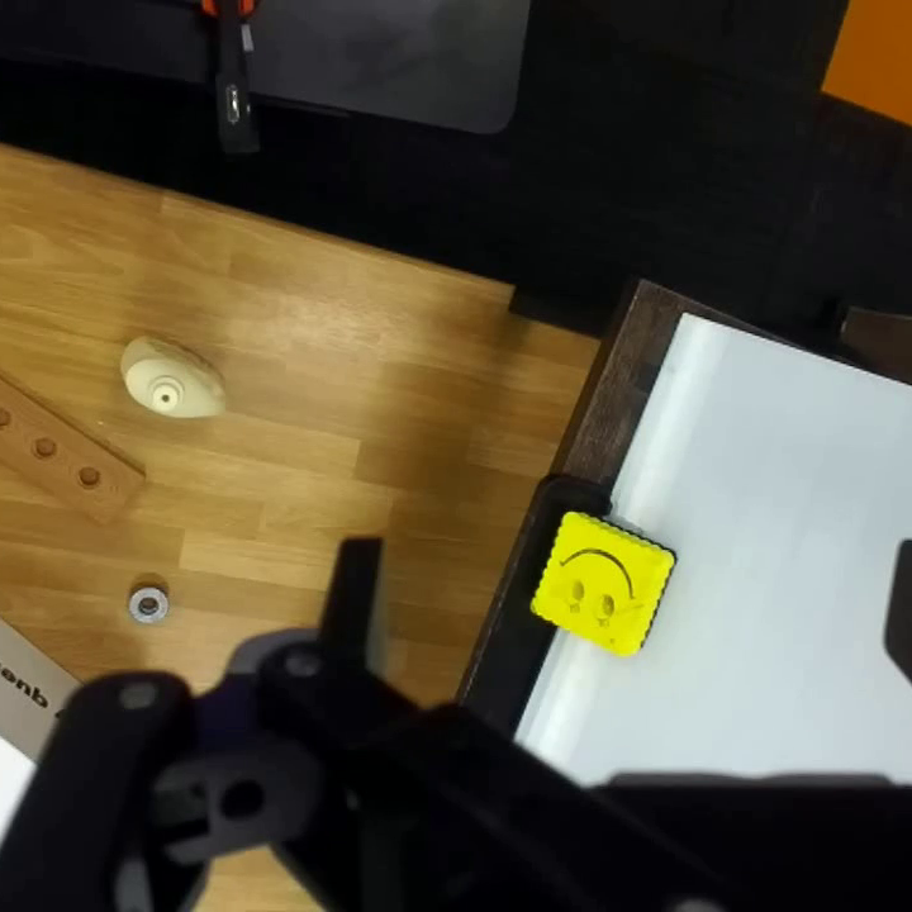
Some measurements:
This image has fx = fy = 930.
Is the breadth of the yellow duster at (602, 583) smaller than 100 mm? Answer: Yep
